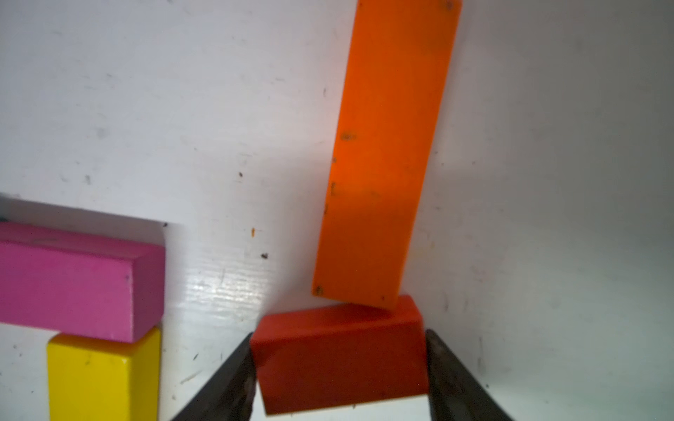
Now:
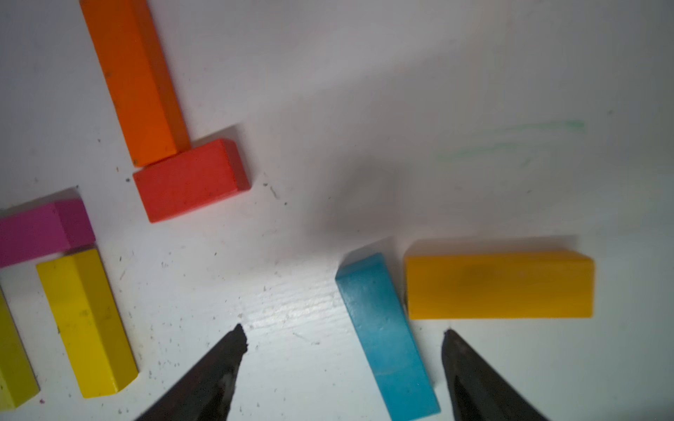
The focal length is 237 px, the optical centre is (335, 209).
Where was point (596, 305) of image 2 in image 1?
out of view
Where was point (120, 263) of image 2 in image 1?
[192, 362]
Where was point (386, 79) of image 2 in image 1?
out of view
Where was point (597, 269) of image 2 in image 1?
out of view
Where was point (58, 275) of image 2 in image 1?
[85, 376]
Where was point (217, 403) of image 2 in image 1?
on the gripper
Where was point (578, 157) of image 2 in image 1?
out of view
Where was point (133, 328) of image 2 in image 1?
out of view
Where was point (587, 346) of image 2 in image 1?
out of view
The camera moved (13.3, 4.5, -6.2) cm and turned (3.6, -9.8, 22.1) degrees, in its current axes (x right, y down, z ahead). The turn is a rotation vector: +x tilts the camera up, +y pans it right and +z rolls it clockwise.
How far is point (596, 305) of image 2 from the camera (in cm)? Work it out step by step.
Same point in image 1: out of view, so can't triangulate
Depth by eye ≈ 13.5 cm
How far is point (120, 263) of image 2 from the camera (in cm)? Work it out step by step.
Same point in image 1: (192, 362)
Lens distortion: small, but non-square pixels can throw off triangulation
Depth by eye ≈ 16.2 cm
